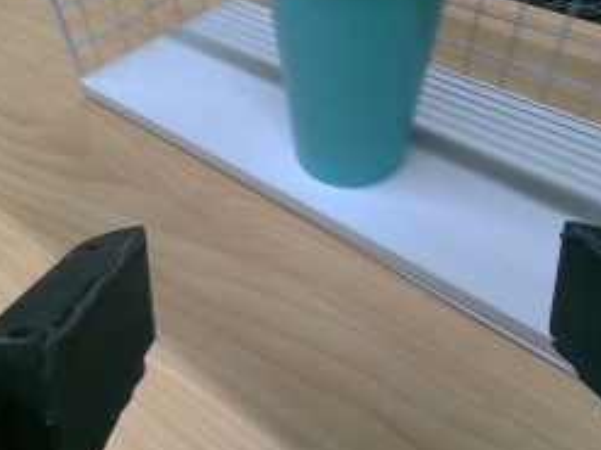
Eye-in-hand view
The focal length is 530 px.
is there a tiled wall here No
Estimate the distance from the camera to the white shelf at (526, 225). Give it in inches. Round it. Approximately 10in
